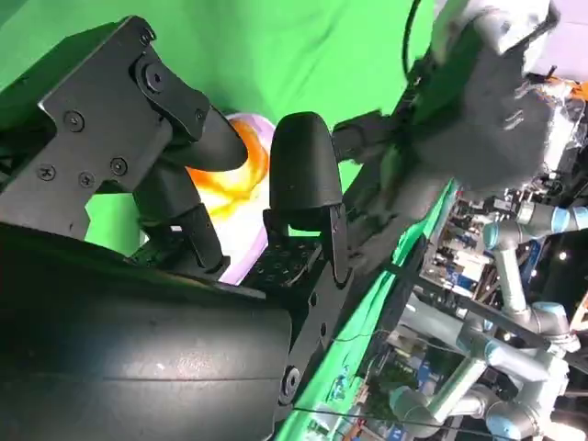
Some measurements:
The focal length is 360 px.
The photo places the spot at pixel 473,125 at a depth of 16.7 centimeters.
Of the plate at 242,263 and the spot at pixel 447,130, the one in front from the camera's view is the spot at pixel 447,130.
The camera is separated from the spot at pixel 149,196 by 12.6 centimeters.
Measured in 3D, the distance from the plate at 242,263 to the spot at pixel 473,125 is 23.3 centimeters.
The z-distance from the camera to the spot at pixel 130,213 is 25.5 centimeters.
